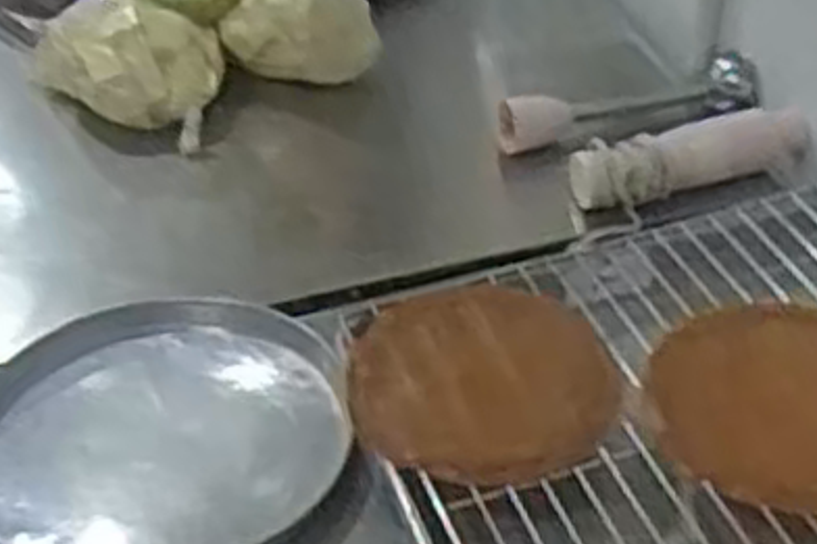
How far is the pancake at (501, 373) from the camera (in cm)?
89.5
